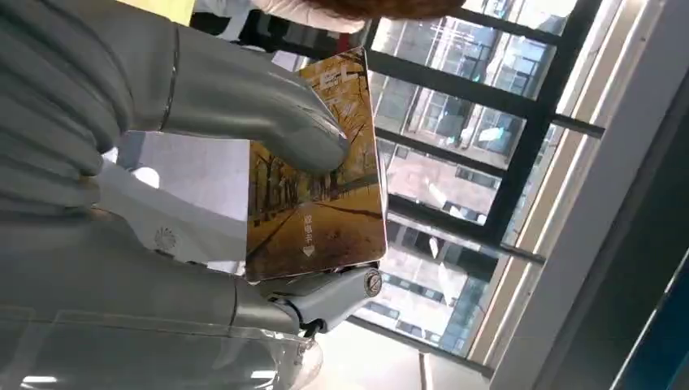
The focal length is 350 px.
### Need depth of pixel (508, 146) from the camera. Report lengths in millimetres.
3380

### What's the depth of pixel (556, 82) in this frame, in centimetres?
314.7

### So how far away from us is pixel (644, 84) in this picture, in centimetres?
261.9

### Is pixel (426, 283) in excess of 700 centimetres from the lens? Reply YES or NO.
NO

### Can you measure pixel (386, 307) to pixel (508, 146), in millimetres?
2107

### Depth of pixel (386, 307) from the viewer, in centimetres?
389.1

